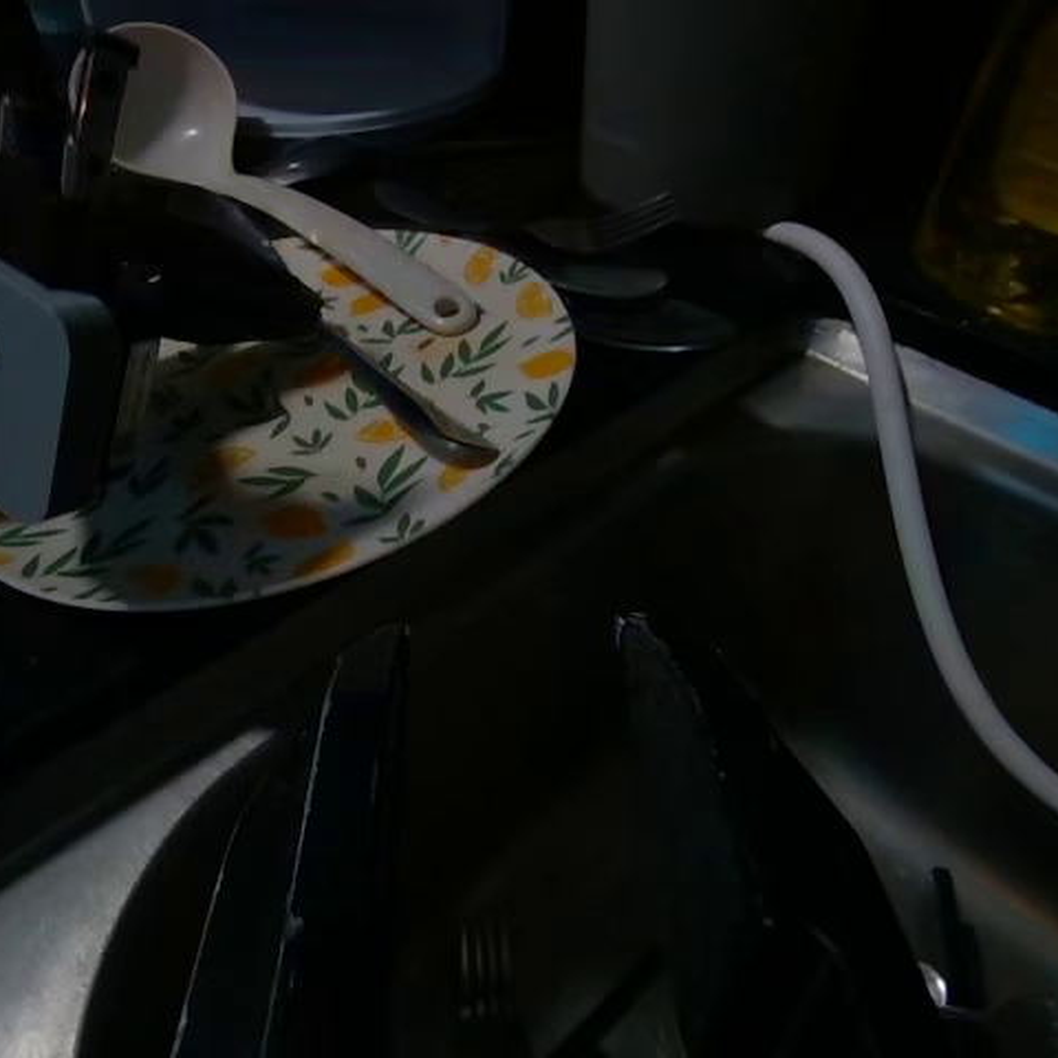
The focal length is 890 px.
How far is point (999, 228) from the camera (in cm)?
33.3
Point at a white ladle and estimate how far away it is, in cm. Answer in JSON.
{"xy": [173, 153], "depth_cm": 41.8}
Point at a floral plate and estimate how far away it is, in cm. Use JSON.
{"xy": [272, 479], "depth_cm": 27.9}
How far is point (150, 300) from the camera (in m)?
0.213
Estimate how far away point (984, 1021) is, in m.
0.358
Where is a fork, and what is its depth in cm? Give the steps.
Position in the image: (605, 232)
Endpoints: (546, 242), (673, 213)
Size in pixels = √((673 − 546)² + (242 − 213)²) = 130 px
Real size ≈ 5.6 cm
Distance = focal length × real size ÷ size in pixels = 890 × 5.6 ÷ 130 = 38.3 cm
